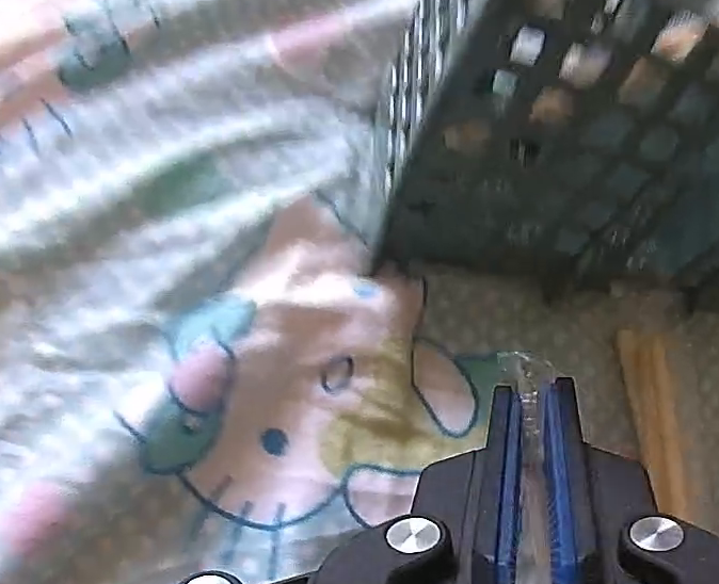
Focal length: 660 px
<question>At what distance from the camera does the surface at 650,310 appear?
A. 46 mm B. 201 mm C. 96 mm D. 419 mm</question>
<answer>B</answer>
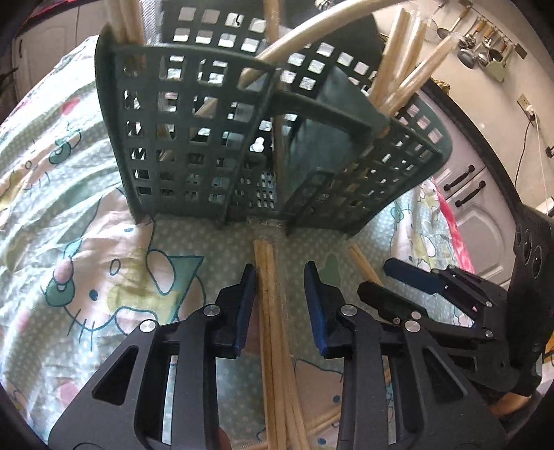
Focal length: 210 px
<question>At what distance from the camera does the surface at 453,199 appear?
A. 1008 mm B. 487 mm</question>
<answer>B</answer>
